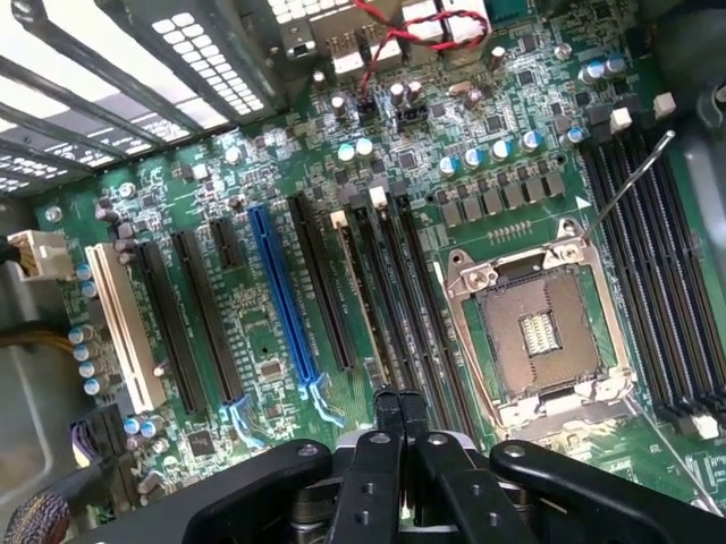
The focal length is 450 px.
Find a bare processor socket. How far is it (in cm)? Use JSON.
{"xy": [542, 330], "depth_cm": 22.1}
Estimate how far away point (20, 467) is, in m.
0.19
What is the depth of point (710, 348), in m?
0.21
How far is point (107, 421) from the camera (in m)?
0.22
